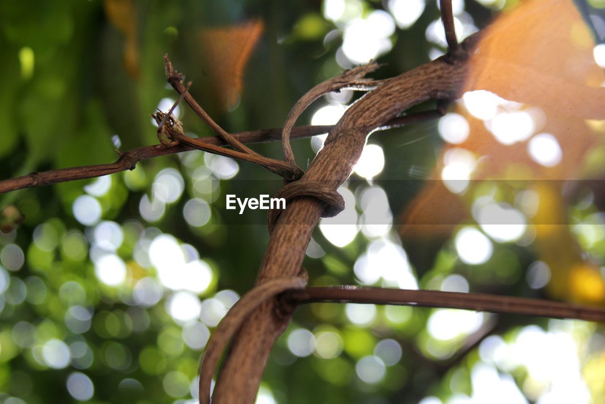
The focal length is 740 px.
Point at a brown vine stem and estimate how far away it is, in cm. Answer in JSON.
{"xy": [311, 209], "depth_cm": 22.5}
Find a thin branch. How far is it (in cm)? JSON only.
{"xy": [322, 90], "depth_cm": 26.1}
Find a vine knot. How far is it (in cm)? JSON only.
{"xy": [308, 192], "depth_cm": 22.3}
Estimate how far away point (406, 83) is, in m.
0.28
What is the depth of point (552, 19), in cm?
33.0
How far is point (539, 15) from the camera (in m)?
0.32
